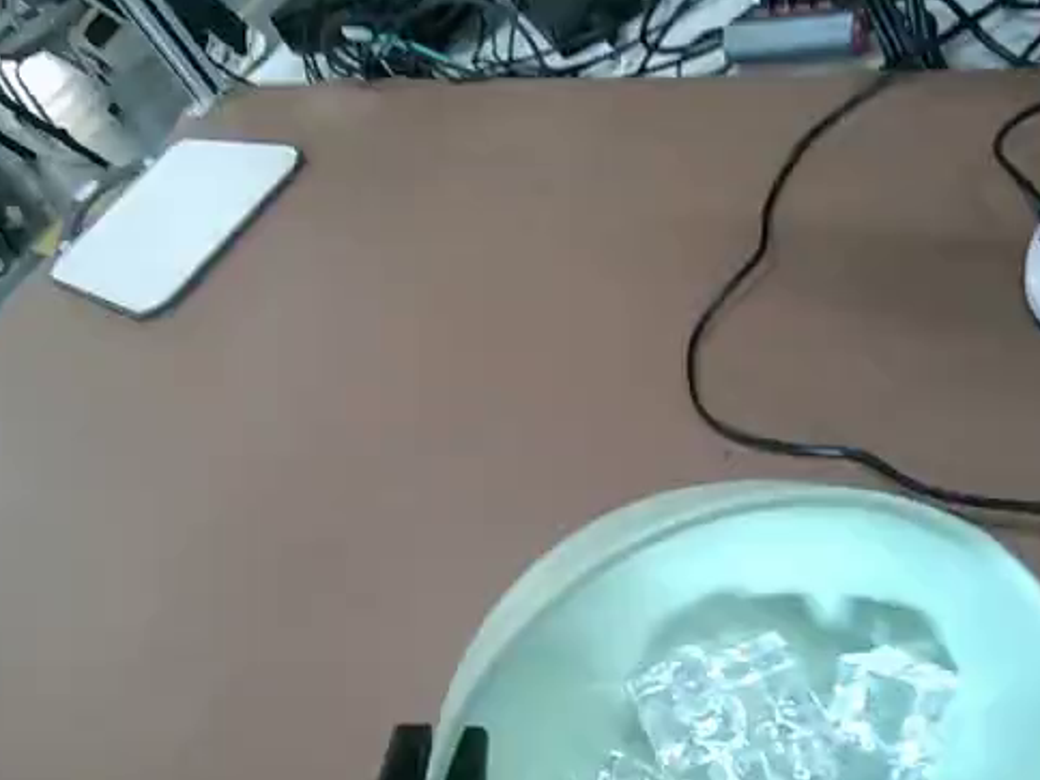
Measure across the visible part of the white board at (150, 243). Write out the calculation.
Real size ≈ 24.3 cm
Endpoints: (96, 298), (251, 143)
Size in pixels = √((251 − 96)² + (298 − 143)²) = 219 px
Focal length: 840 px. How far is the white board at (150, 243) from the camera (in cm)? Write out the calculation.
Distance = focal length × real size / size in pixels = 840 × 24.3 / 219 = 93.2 cm
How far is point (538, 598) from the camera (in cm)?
15.2
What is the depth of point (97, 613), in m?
0.57
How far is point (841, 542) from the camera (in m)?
0.16
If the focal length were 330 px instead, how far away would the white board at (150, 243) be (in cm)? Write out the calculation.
Distance = focal length × real size / size in pixels = 330 × 24.3 / 219 = 36.6 cm
